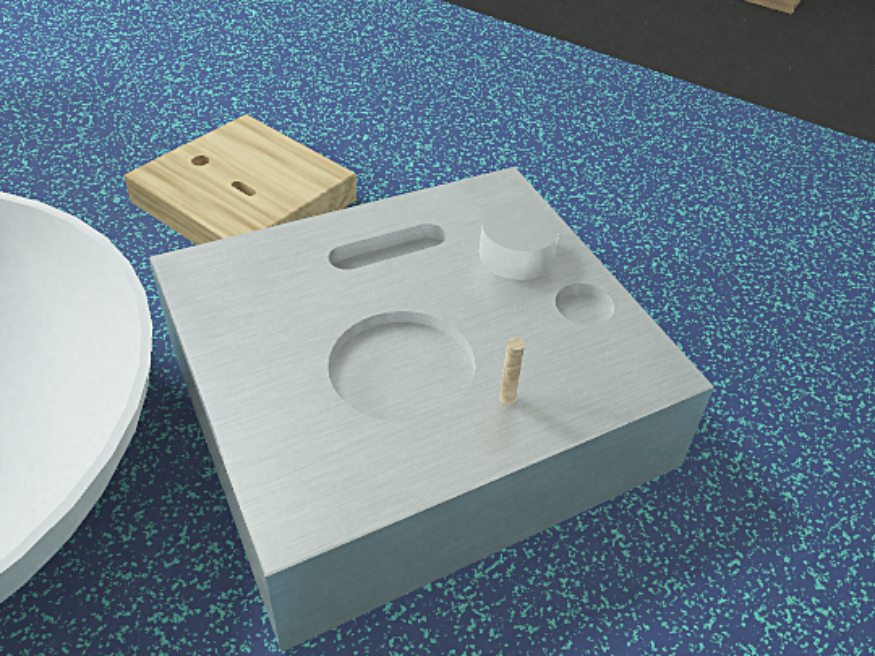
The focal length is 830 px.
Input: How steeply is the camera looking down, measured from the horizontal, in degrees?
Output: roughly 46°
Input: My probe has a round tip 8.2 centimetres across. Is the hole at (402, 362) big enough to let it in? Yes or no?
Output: no
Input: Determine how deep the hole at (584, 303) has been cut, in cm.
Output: roughly 0.5 centimetres
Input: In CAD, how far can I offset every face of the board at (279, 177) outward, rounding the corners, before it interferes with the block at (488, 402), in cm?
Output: roughly 2.6 centimetres
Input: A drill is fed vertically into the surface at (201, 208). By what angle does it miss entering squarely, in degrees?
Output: roughly 0°
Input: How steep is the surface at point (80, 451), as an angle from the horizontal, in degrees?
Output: roughly 39°
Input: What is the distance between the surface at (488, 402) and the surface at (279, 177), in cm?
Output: roughly 16.7 centimetres
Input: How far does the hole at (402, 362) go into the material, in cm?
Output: roughly 0.5 centimetres
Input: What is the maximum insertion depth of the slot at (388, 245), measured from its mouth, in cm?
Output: roughly 0.7 centimetres
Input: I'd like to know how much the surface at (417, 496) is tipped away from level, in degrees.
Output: roughly 0°
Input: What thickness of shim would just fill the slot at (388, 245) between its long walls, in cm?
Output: roughly 1.3 centimetres
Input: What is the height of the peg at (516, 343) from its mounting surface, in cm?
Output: roughly 2.4 centimetres
